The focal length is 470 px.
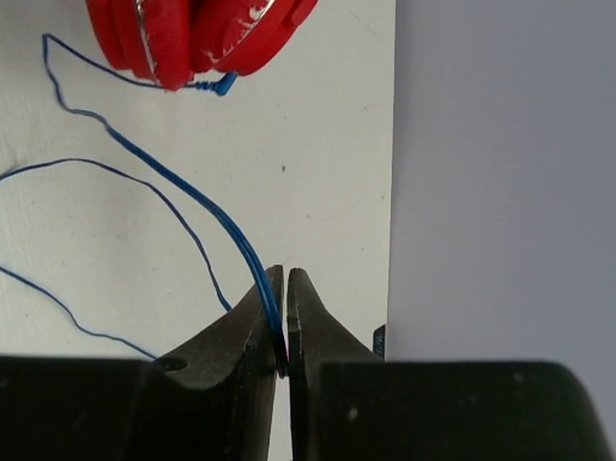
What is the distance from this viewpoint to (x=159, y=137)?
40.4cm

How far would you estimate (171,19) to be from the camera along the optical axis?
0.711 feet

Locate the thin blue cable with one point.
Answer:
[165, 173]

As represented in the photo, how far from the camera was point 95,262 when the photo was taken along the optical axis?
38.2 cm

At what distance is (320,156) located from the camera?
561mm

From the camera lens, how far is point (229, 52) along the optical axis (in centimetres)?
23.6

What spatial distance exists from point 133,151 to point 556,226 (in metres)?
0.469

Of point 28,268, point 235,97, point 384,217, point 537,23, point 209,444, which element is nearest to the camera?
point 209,444

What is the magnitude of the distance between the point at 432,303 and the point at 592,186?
0.271 meters

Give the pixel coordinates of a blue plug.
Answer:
[219, 84]

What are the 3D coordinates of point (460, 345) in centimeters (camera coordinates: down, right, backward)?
(16.4, 21.8, -67.5)

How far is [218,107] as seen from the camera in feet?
1.450

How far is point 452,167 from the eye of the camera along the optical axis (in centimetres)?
62.0

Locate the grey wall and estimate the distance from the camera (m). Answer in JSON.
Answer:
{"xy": [543, 103], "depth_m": 0.527}

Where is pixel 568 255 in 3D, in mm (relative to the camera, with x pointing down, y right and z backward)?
(29, 304, -547)

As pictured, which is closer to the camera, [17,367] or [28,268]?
[17,367]

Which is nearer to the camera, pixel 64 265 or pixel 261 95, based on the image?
pixel 64 265

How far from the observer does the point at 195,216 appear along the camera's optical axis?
0.447 metres

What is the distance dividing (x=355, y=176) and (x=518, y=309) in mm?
270

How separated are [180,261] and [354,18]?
0.355 metres
